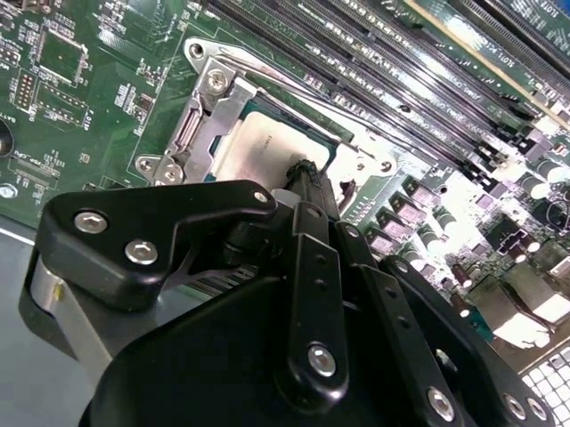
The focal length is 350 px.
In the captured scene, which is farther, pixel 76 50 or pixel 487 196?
pixel 487 196

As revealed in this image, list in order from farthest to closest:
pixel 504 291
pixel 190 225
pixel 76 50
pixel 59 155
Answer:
pixel 504 291 → pixel 59 155 → pixel 76 50 → pixel 190 225

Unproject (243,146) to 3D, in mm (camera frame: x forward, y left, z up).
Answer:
(150, 17, 27)

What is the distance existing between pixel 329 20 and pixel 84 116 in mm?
110

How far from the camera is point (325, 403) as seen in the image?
62 millimetres

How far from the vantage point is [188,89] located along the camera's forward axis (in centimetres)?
14.6

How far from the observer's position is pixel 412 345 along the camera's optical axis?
78 mm

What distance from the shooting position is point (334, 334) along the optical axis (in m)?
0.072

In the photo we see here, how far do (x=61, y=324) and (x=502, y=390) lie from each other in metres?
0.102

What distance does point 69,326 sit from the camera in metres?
0.072

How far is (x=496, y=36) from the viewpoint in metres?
0.133

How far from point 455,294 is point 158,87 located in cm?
18.9

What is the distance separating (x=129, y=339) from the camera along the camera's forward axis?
6.7 centimetres

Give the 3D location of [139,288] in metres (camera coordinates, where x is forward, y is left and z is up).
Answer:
(0.070, 0.029, -0.015)

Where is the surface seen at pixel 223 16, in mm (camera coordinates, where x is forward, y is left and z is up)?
(131, 23, 73)

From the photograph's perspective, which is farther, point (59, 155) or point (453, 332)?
point (59, 155)

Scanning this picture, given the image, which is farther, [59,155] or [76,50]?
[59,155]

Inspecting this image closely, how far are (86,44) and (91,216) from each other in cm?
9.8

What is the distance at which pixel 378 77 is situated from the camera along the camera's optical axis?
0.465 feet

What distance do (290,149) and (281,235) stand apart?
5.0cm

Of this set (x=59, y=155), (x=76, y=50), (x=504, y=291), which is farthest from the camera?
(x=504, y=291)

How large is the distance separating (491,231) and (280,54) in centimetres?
13.8

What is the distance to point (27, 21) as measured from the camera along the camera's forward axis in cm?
13.4
